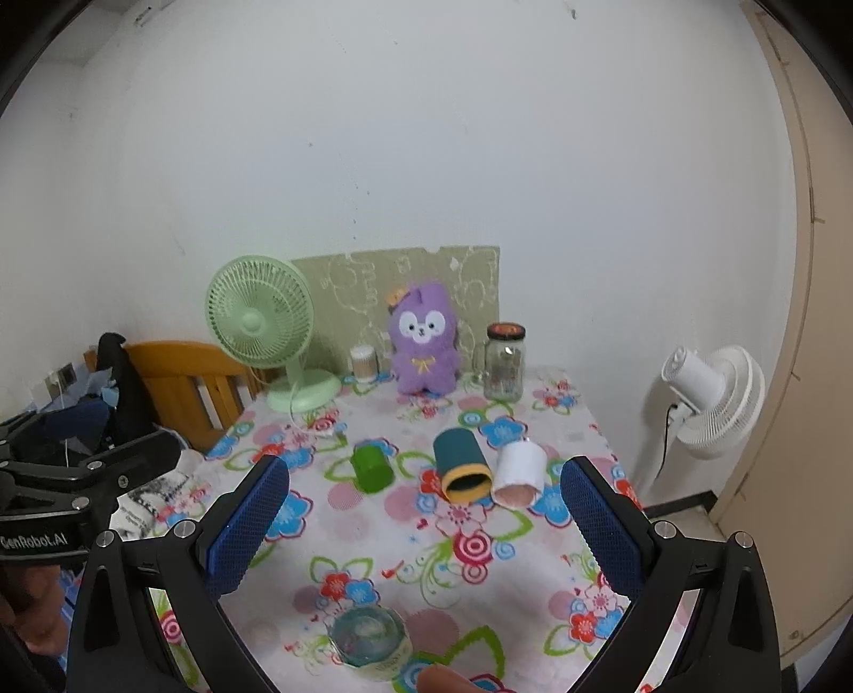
The purple plush rabbit lies at roughly 64.2 centimeters from the camera.
The flowered cloth lies at roughly 27.7 centimeters from the camera.
The white fan lies at roughly 54.1 centimeters from the camera.
In real life, the purple plush rabbit is about 21.6 centimeters long.
Side to side, the width of the purple plush rabbit is about 12.5 centimeters.
